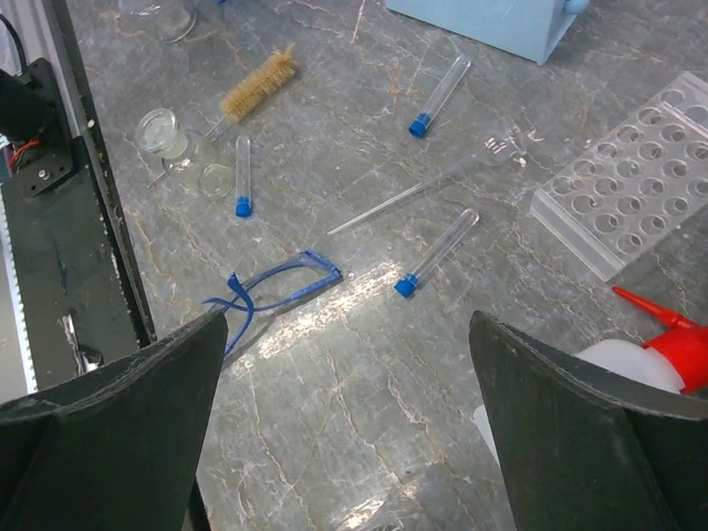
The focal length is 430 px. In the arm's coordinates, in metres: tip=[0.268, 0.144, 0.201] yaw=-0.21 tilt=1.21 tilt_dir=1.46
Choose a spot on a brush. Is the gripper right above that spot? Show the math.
Brush: at (257, 83)
Going straight down, the gripper lands at: (412, 373)
Error right in the image: about -0.134 m
Error up in the image: about 0.279 m
Image right, in the arm's axes = (cos(yaw), sin(yaw)) = (cos(-0.21), sin(-0.21)) = (0.978, -0.208)
Image up, in the arm's axes = (-sin(yaw), cos(yaw)) = (0.208, 0.978)
Move = error right * image right + error up * image up = -0.134 * (0.978, -0.208) + 0.279 * (0.208, 0.978) = (-0.073, 0.301) m
Target = tip + move = (0.268, 0.144) + (-0.073, 0.301) = (0.195, 0.445) m
Length of the move = sqrt((-0.073)^2 + 0.301^2) = 0.310 m
Lined up (within 0.02 m)? 0.310 >= 0.02, so no
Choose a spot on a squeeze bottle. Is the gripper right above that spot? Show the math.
Squeeze bottle: at (680, 343)
Going straight down, the gripper lands at: (412, 373)
Error right in the image: about 0.161 m
Error up in the image: about 0.008 m
Image right, in the arm's axes = (cos(yaw), sin(yaw)) = (cos(-0.21), sin(-0.21)) = (0.978, -0.208)
Image up, in the arm's axes = (-sin(yaw), cos(yaw)) = (0.208, 0.978)
Move = error right * image right + error up * image up = 0.161 * (0.978, -0.208) + 0.008 * (0.208, 0.978) = (0.159, -0.026) m
Target = tip + move = (0.268, 0.144) + (0.159, -0.026) = (0.427, 0.118) m
Length of the move = sqrt(0.159^2 + (-0.026)^2) = 0.161 m
Lined up (within 0.02 m)? 0.161 >= 0.02, so no
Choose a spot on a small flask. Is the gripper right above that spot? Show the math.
Small flask: at (163, 131)
Going straight down, the gripper lands at: (412, 373)
Error right in the image: about -0.177 m
Error up in the image: about 0.185 m
Image right, in the arm's axes = (cos(yaw), sin(yaw)) = (cos(-0.21), sin(-0.21)) = (0.978, -0.208)
Image up, in the arm's axes = (-sin(yaw), cos(yaw)) = (0.208, 0.978)
Move = error right * image right + error up * image up = -0.177 * (0.978, -0.208) + 0.185 * (0.208, 0.978) = (-0.135, 0.218) m
Target = tip + move = (0.268, 0.144) + (-0.135, 0.218) = (0.133, 0.362) m
Length of the move = sqrt((-0.135)^2 + 0.218^2) = 0.256 m
Lined up (within 0.02 m)? 0.256 >= 0.02, so no
